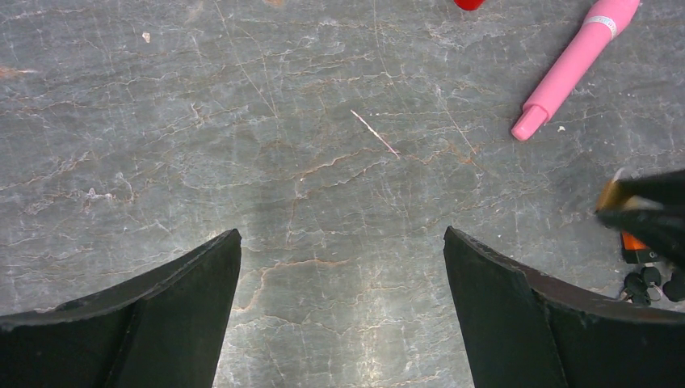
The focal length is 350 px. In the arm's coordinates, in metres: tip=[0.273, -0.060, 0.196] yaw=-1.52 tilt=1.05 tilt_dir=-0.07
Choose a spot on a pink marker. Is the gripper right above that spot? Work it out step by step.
Pink marker: at (578, 56)
Going straight down, the gripper lands at: (303, 244)
Error right in the image ~ 0.297 m
Error up in the image ~ 0.207 m
Image right, in the arm's axes = (cos(yaw), sin(yaw)) = (cos(-1.52), sin(-1.52)) = (0.051, -0.999)
Image up, in the arm's axes = (-sin(yaw), cos(yaw)) = (0.999, 0.051)
Move = error right * image right + error up * image up = 0.297 * (0.051, -0.999) + 0.207 * (0.999, 0.051) = (0.222, -0.286) m
Goal = tip + move = (0.273, -0.060) + (0.222, -0.286) = (0.495, -0.346) m
Length of the move = sqrt(0.222**2 + (-0.286)**2) = 0.362 m
Lined up (within 0.02 m)? 0.362 >= 0.02, so no
